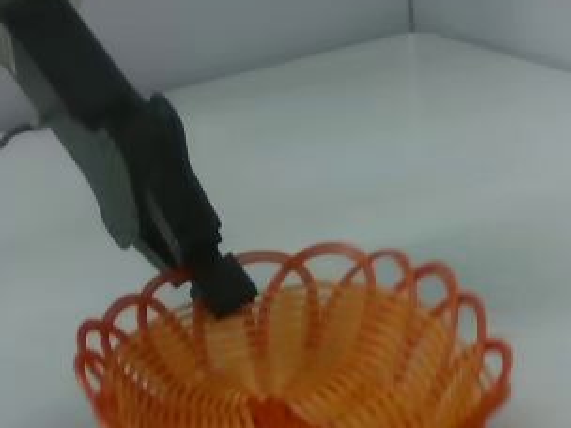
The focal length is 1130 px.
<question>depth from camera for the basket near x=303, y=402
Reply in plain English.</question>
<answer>Seen from the camera, the basket near x=303, y=402 lies at a depth of 15.9 inches.</answer>
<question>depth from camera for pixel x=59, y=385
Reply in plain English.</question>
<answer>Seen from the camera, pixel x=59, y=385 lies at a depth of 19.0 inches.</answer>
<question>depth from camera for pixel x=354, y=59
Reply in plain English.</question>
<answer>Seen from the camera, pixel x=354, y=59 lies at a depth of 37.1 inches.</answer>
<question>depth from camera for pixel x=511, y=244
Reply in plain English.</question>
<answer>Seen from the camera, pixel x=511, y=244 lies at a depth of 21.8 inches.</answer>
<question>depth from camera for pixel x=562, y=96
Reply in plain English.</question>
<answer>Seen from the camera, pixel x=562, y=96 lies at a depth of 30.0 inches.</answer>
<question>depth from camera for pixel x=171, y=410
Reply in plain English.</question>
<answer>Seen from the camera, pixel x=171, y=410 lies at a depth of 15.5 inches.</answer>
